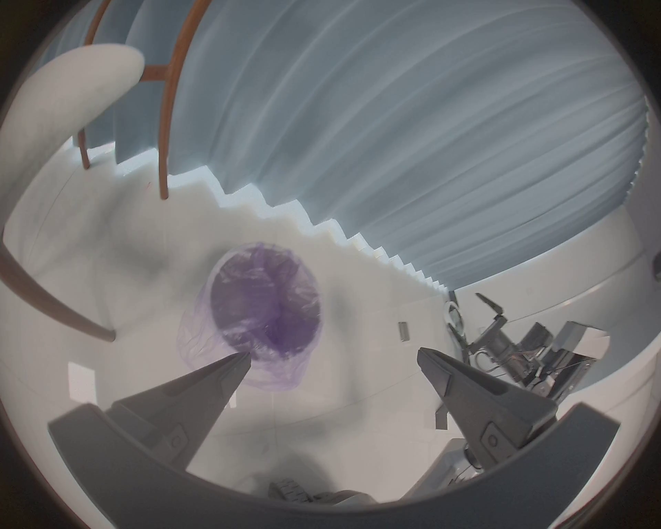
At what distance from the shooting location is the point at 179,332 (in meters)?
0.344

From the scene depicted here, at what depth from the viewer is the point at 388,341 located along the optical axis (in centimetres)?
83.6

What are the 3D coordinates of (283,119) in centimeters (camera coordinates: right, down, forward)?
(-12.9, -39.9, 39.6)

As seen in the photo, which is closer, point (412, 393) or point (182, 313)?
point (182, 313)

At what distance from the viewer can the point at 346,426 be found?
0.504 meters

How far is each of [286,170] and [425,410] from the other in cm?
142.6

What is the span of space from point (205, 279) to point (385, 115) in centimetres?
69.0

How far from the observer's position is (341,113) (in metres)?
0.358

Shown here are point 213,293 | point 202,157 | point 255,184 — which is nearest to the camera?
point 213,293

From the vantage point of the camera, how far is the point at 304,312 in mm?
354

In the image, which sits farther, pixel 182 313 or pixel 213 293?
pixel 182 313

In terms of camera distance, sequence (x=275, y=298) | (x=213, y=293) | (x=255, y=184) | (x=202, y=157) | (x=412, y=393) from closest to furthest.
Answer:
(x=213, y=293) → (x=275, y=298) → (x=202, y=157) → (x=255, y=184) → (x=412, y=393)

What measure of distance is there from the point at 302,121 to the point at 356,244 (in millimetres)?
662

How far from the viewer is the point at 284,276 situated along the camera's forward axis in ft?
1.162

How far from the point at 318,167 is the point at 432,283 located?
1.523m

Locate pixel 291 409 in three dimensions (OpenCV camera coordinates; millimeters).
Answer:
(-115, 426, 431)

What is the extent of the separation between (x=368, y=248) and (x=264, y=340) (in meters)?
0.864

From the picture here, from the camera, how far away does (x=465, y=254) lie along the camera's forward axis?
107.9cm

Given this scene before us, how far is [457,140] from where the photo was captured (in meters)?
0.451

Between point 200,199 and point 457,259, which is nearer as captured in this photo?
point 200,199

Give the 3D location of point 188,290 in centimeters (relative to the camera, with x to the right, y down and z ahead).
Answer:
(-37.9, 6.7, 39.7)

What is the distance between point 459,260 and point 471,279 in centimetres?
61.4

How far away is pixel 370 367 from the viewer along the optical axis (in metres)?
0.690
